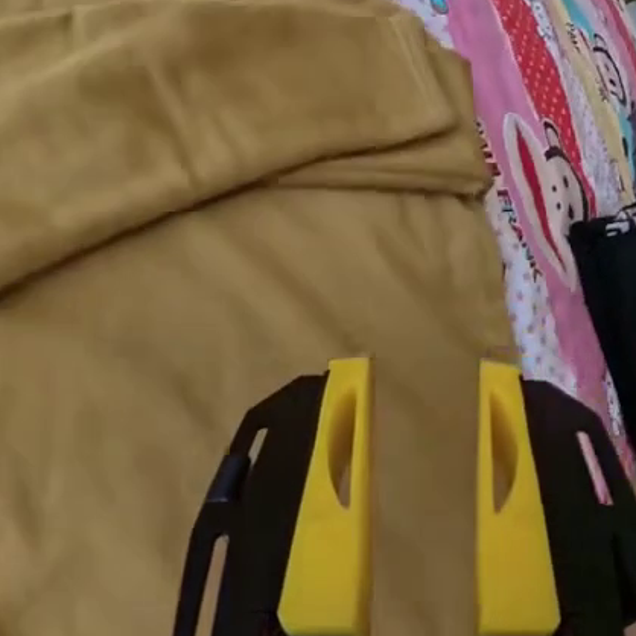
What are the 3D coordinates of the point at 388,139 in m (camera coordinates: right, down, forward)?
(0.042, -0.118, 0.269)

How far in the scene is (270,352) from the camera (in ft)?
0.679

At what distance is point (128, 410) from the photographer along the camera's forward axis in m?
0.172

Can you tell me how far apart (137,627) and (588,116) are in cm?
71.5

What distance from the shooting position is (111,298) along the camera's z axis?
176 millimetres

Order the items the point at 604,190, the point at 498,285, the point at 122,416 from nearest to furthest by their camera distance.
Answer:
the point at 122,416 < the point at 498,285 < the point at 604,190

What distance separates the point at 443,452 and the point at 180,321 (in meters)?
0.170

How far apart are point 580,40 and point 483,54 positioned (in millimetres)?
381

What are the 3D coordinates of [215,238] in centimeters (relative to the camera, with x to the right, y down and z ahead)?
(-4.9, -3.8, 20.4)

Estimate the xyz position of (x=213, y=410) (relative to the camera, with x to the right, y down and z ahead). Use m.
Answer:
(-0.047, 0.039, 0.189)

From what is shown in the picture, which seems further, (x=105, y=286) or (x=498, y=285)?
(x=498, y=285)

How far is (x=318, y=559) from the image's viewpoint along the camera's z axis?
0.069 meters

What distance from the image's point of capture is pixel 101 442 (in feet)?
0.536

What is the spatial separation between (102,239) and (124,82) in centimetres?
8.2

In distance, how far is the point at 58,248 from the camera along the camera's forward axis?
6.56 inches

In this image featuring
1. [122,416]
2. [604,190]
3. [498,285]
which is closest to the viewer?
[122,416]

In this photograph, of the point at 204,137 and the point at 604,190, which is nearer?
the point at 204,137

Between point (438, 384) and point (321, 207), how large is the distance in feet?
0.415

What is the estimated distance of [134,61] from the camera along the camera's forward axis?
7.68 inches

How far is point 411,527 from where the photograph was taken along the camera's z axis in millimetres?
226

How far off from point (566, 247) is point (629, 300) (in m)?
0.089

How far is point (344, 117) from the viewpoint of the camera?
0.256m

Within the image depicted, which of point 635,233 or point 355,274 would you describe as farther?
point 635,233
